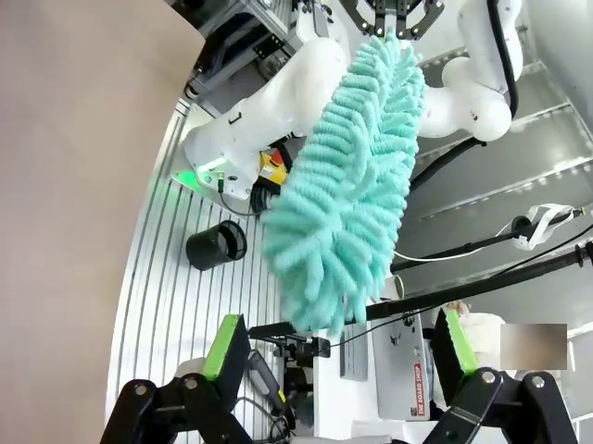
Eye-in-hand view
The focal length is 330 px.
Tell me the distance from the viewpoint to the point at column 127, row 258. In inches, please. 16.8 inches.
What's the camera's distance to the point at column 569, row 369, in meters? 1.759 meters.
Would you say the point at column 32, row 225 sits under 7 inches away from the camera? No.
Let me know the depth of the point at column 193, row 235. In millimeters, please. 556 millimeters.
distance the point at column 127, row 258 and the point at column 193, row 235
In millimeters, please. 145 millimeters.
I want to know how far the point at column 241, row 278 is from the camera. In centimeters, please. 64.4 centimeters.
